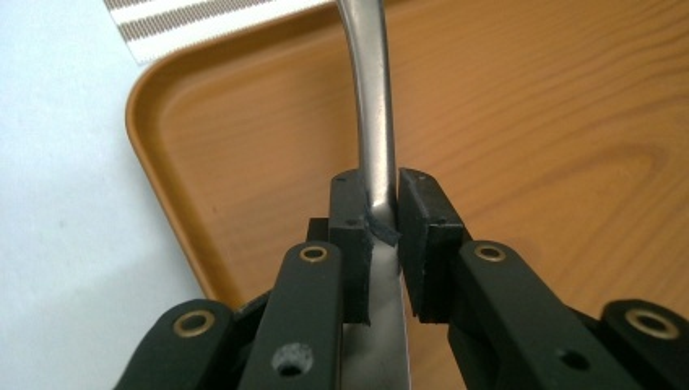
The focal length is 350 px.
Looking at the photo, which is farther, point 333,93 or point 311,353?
point 333,93

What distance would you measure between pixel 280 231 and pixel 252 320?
0.212 ft

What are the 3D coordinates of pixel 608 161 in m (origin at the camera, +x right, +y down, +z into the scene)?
(0.127, -0.016, 0.168)

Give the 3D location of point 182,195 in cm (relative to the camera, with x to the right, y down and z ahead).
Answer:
(-5.9, 0.0, 12.9)

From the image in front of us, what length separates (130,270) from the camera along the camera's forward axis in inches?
4.77

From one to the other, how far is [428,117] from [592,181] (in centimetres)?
8.1

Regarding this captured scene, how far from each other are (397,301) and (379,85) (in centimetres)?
6.0

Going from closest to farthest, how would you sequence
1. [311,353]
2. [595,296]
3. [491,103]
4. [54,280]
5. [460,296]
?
[311,353] < [460,296] < [54,280] < [595,296] < [491,103]

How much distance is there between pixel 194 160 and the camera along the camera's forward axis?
0.137m

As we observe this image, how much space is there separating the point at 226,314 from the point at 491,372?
0.158 feet

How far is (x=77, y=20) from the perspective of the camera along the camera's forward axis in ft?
0.537

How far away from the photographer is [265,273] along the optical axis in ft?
0.404

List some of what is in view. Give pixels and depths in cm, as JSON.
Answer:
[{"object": "tray", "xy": [527, 122], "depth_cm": 17.1}, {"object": "silver shaft", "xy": [371, 106], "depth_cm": 10.1}]

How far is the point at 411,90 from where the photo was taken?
17.0 centimetres

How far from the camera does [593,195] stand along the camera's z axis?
0.159 m

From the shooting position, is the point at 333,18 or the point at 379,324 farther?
the point at 333,18

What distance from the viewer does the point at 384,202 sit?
101mm

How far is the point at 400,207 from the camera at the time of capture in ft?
0.320
